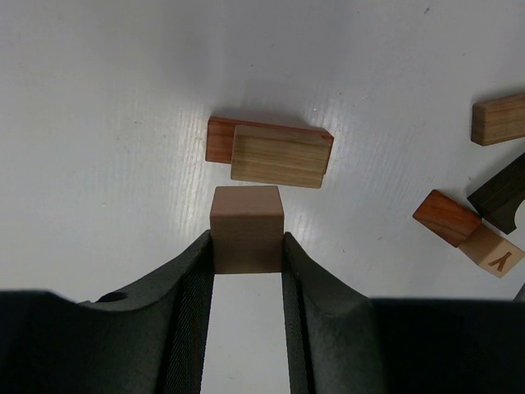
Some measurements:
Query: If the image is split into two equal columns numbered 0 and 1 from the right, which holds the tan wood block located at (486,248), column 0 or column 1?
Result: column 0
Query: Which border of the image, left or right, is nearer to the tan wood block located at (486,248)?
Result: right
